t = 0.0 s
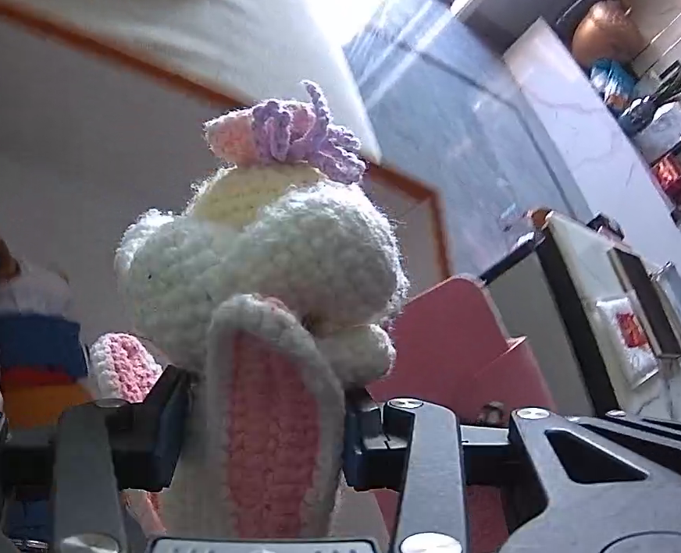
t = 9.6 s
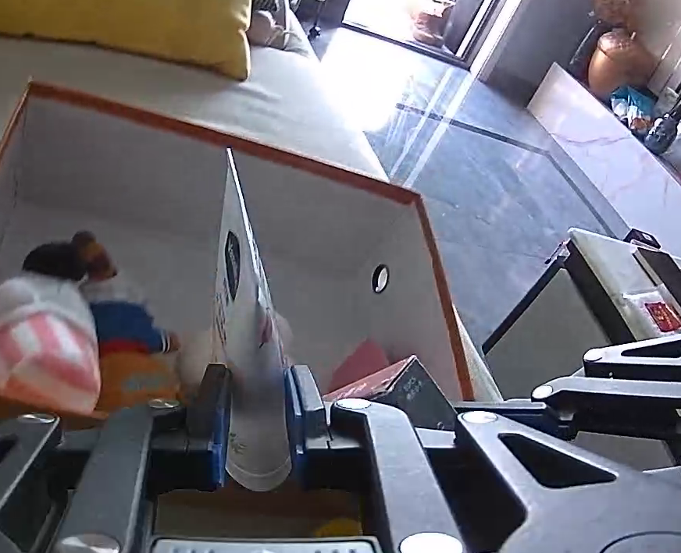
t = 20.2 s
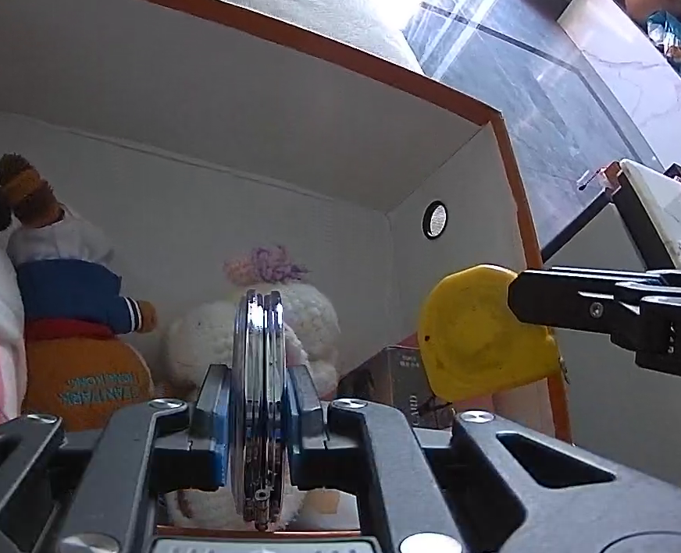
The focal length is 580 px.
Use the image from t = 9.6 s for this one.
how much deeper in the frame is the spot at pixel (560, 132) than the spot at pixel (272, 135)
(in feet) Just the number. 6.5
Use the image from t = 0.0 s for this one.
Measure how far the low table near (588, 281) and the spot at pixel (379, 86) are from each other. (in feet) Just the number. 3.6
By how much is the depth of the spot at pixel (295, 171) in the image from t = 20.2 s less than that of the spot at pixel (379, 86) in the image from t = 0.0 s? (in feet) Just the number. 4.5
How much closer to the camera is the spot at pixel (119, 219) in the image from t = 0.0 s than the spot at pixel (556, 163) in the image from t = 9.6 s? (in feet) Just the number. 7.0
